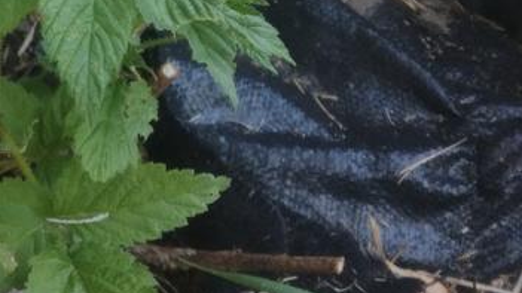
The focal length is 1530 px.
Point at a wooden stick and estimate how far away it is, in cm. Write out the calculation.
Position in the image: (237, 261)
Edges: (134, 253), (342, 268)
Span in the image = √((342 − 134)² + (268 − 253)²) = 209 px
True span ≈ 11.3 cm
Depth = focal length × true span ÷ span in the image = 1530 × 11.3 ÷ 209 = 82.7 cm
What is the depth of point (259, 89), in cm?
91.1
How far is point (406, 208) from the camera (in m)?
0.863
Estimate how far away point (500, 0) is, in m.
0.937
